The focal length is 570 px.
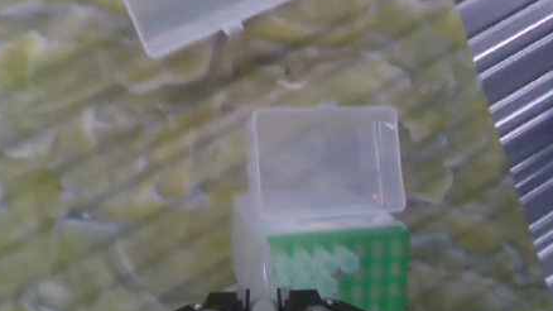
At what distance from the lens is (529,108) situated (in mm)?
641

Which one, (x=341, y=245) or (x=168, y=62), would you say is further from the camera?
(x=168, y=62)

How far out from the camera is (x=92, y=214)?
1.728 feet

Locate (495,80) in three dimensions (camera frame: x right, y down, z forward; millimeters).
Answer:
(238, -82, 620)

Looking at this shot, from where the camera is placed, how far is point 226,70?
531mm

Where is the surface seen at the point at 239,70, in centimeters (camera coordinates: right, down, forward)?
(-3.5, -8.0, 53.5)

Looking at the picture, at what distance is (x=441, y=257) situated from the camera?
65.0 centimetres

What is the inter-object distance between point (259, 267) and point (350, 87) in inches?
8.45

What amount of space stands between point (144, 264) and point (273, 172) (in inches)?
6.01

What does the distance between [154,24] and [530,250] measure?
50.3 centimetres

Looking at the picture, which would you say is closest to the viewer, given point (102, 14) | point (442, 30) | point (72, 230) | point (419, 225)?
point (102, 14)

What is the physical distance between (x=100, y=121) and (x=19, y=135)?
0.068 m

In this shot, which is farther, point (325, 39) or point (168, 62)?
point (325, 39)

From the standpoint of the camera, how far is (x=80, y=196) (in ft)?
1.704

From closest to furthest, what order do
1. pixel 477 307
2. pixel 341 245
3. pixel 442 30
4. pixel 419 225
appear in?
pixel 341 245 < pixel 442 30 < pixel 419 225 < pixel 477 307

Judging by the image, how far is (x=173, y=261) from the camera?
1.835 ft

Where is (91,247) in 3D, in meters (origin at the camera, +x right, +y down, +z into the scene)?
(-0.172, 0.085, 0.533)

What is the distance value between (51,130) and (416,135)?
361 millimetres

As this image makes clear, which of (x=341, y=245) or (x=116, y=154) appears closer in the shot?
(x=341, y=245)

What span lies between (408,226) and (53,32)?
0.407 metres

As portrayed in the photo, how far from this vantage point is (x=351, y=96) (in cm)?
57.3

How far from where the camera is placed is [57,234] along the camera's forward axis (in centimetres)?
52.2

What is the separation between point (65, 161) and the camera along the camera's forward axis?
0.509 metres
